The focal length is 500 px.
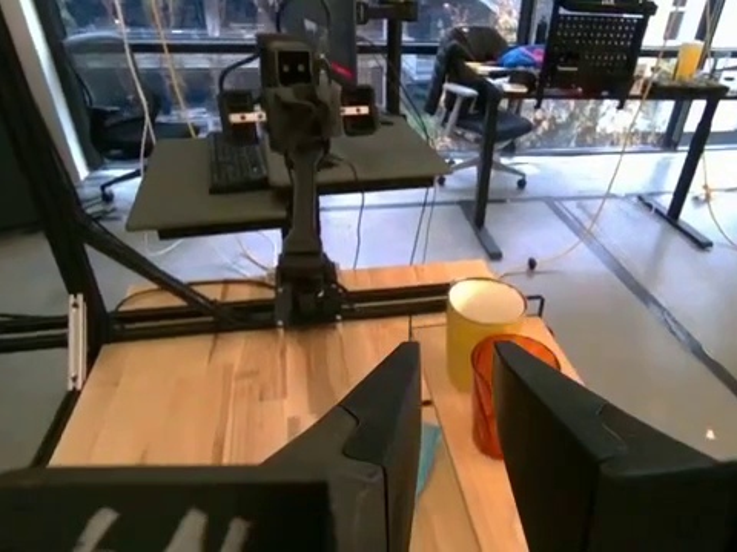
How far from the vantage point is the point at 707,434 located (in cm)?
170.6

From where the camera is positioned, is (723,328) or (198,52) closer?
(723,328)

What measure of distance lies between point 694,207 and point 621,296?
1.42 metres

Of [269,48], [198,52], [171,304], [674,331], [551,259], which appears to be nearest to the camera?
[269,48]

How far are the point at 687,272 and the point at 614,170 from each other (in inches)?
57.64

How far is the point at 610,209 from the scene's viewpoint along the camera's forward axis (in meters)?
3.27

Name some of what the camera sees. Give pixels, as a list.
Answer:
- tumbler [485,402]
- mug [485,331]

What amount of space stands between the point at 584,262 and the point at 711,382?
967mm

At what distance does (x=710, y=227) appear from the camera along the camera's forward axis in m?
3.03

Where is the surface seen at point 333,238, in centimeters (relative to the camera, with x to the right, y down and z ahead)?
(-19.4, -22.0, 294.8)

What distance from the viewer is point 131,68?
3071 mm

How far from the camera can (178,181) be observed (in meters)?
1.36

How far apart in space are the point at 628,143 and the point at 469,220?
1.86 m

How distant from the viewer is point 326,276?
93.1 centimetres

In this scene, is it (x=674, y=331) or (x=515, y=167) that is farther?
(x=515, y=167)

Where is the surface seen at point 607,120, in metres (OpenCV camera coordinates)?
(1.917, -1.253, 3.823)

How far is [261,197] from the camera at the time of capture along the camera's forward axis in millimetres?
1275

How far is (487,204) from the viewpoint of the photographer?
334.5 cm
